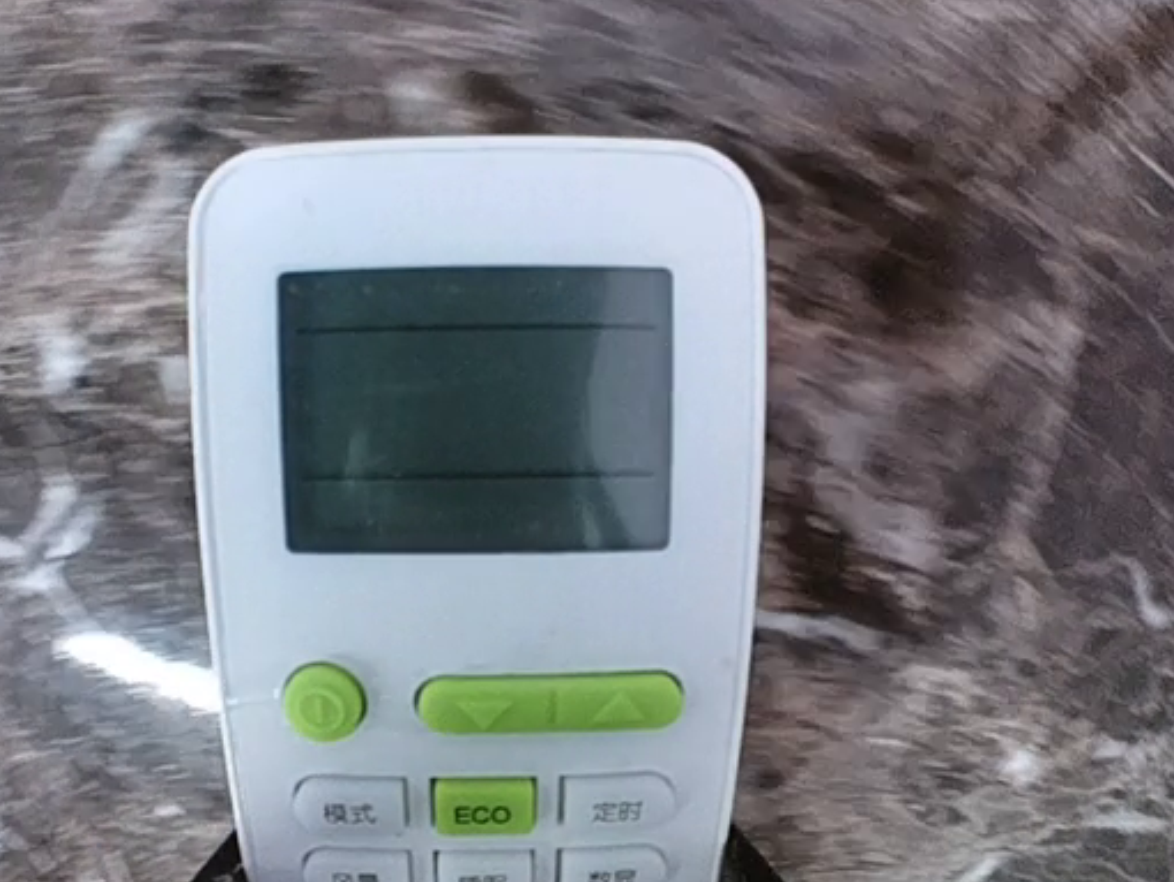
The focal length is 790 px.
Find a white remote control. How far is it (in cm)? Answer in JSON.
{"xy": [479, 355], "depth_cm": 6.8}
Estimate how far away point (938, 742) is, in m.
0.11
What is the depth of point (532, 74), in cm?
11.4
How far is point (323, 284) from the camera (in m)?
0.07
